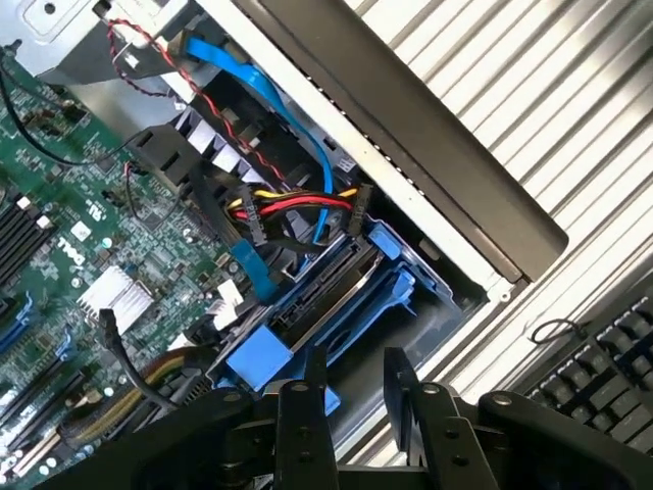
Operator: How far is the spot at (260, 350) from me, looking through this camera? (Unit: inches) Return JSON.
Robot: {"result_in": 7.7}
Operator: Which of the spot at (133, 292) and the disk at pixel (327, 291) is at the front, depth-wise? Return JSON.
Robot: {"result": "disk at pixel (327, 291)"}
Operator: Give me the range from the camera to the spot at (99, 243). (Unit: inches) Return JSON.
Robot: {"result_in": 12.9}
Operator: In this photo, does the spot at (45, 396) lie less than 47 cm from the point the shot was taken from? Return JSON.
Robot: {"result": true}
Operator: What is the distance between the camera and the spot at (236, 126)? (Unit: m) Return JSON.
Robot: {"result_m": 0.243}
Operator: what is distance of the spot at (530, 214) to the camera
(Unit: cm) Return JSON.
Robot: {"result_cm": 18.0}
